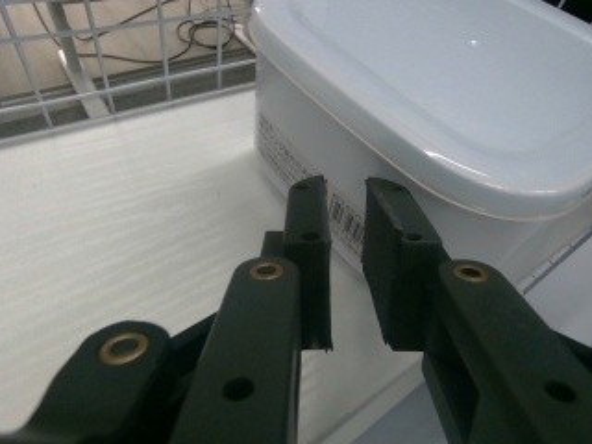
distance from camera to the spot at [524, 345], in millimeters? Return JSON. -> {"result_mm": 59}
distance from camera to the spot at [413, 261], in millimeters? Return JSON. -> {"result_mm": 84}
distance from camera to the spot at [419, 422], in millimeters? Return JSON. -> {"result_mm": 304}
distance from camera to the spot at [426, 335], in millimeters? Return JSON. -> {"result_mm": 85}
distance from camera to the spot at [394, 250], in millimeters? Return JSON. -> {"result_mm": 87}
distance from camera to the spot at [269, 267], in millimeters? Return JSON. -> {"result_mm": 73}
